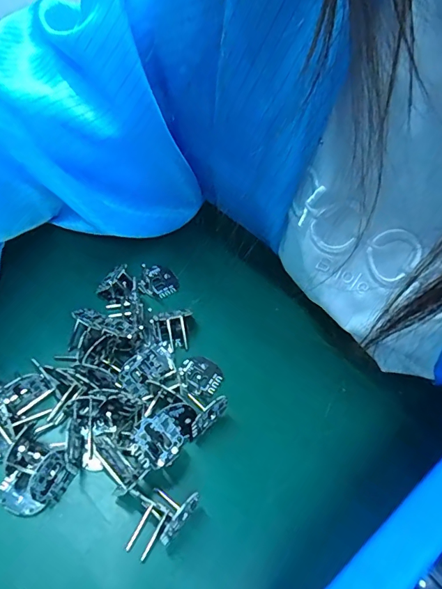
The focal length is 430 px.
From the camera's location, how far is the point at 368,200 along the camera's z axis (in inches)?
8.02

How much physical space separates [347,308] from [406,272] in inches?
1.56

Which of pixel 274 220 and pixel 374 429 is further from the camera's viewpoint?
pixel 274 220

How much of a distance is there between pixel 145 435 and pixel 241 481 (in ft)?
0.176

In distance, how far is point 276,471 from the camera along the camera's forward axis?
0.212m

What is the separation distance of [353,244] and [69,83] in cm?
17.3

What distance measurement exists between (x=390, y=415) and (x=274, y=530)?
0.082 m

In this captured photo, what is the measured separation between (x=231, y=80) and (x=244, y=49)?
1.7 centimetres

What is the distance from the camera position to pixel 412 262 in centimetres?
20.3

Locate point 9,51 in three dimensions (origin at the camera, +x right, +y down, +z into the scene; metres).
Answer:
(-0.120, -0.139, 0.244)

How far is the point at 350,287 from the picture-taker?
0.232 metres

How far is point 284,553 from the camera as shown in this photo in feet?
0.614

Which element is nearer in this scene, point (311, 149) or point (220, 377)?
point (311, 149)

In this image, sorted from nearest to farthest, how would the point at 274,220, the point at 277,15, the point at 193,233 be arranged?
the point at 277,15 → the point at 274,220 → the point at 193,233

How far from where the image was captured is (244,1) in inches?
6.90

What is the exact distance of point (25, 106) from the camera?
231 millimetres

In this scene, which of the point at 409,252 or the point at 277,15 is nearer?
the point at 277,15

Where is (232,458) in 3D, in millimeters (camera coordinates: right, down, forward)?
(6, 82, 215)

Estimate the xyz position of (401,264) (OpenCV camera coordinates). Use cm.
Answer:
(8.7, -1.4, 20.8)

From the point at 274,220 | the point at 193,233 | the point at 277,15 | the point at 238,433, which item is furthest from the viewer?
the point at 193,233

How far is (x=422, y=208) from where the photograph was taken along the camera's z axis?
0.185m

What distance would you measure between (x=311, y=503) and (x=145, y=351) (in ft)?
0.383

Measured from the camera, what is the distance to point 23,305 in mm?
260
